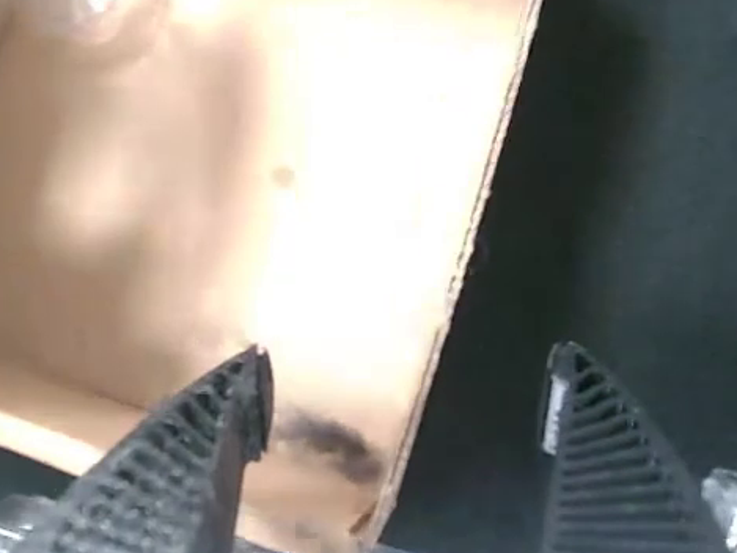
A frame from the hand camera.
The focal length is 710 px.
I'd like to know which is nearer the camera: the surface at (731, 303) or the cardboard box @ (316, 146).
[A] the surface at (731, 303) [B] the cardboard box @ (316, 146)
[A]

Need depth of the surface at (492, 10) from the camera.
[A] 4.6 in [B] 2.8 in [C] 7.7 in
[C]

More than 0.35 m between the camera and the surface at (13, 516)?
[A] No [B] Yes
[A]

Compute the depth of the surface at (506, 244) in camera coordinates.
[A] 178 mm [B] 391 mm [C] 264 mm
[A]

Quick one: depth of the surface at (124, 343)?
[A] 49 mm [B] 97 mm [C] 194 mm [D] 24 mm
[C]

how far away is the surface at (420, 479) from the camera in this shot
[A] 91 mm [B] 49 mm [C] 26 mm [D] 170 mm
[D]

